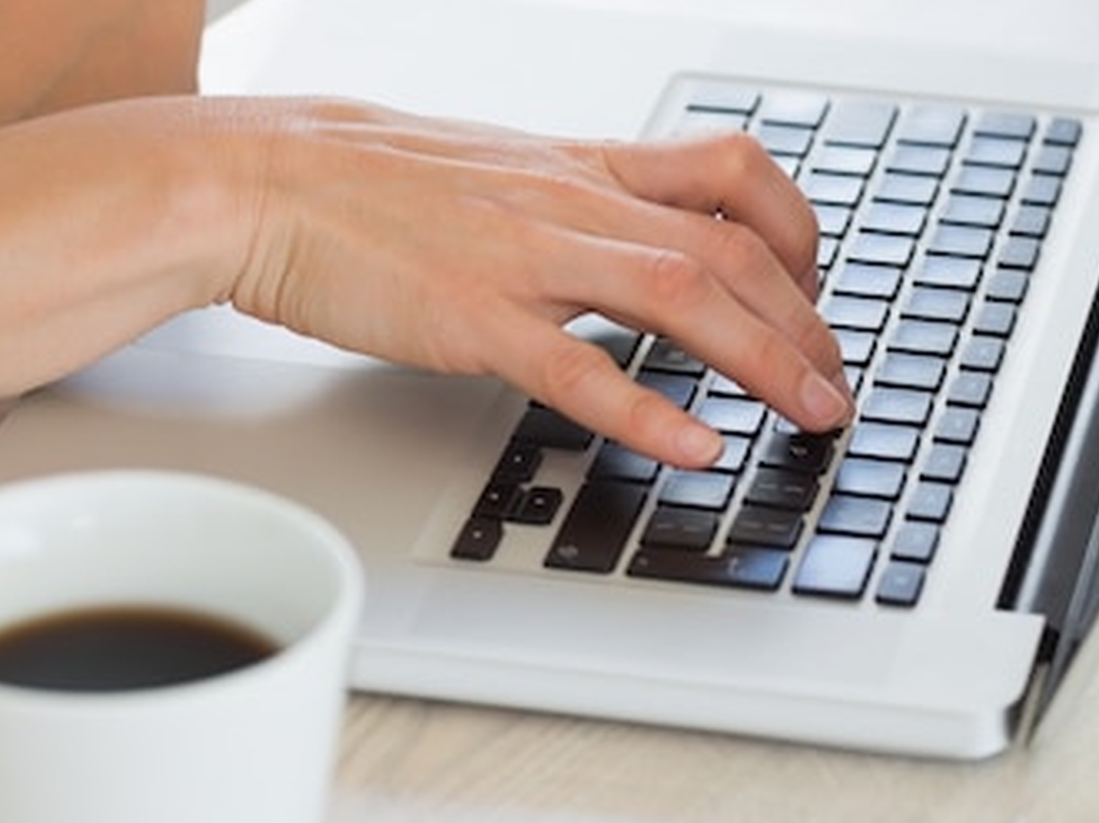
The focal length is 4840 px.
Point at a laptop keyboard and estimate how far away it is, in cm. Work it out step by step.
Location: (898, 343)
Edge pixels: (632, 575), (1037, 117)
Apparent size = √((1037 − 632)² + (575 − 117)²) = 611 px
True size ≈ 21.0 cm
Depth = focal length × true size / apparent size = 4840 × 21.0 / 611 = 166.4 cm
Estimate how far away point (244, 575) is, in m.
1.332
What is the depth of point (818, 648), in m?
1.506
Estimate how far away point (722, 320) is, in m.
1.621
